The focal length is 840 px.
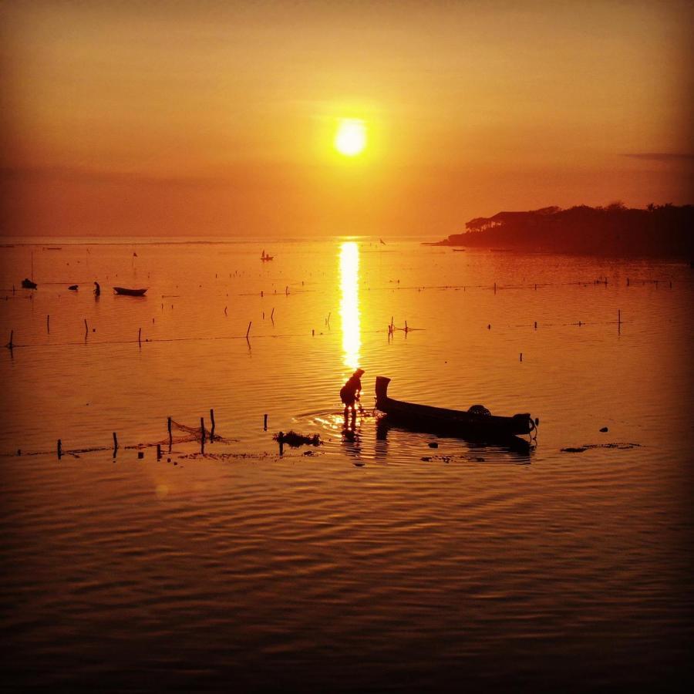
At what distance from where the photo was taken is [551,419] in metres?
36.9

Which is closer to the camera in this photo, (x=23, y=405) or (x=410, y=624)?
(x=410, y=624)

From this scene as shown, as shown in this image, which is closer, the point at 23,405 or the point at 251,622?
the point at 251,622

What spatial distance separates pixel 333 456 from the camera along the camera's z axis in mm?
30594

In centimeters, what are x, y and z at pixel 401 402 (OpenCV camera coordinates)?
(232, 239, 3591)

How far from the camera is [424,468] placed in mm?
29000

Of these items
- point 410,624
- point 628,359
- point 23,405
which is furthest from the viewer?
point 628,359

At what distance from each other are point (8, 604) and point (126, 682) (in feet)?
15.3

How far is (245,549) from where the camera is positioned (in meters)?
21.5

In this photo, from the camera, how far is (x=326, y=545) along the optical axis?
856 inches

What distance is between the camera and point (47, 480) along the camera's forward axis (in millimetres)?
27766

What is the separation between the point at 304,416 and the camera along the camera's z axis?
3766 centimetres

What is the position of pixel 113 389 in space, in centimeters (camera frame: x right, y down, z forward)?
(-1249, 225, 4503)

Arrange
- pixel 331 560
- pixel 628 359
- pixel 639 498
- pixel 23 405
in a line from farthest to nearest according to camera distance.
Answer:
pixel 628 359 → pixel 23 405 → pixel 639 498 → pixel 331 560

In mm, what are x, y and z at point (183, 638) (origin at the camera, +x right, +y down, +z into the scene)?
(-3279, 5825, 16828)

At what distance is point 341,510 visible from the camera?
24547mm

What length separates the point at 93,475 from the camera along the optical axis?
28359 mm

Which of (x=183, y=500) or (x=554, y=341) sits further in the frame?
(x=554, y=341)

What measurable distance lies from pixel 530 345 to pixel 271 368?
67.7 ft

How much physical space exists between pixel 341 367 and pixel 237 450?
68.7 feet

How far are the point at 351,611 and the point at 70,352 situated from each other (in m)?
46.4

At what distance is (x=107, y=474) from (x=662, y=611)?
1829 cm

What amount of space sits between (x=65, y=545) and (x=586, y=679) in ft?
44.5
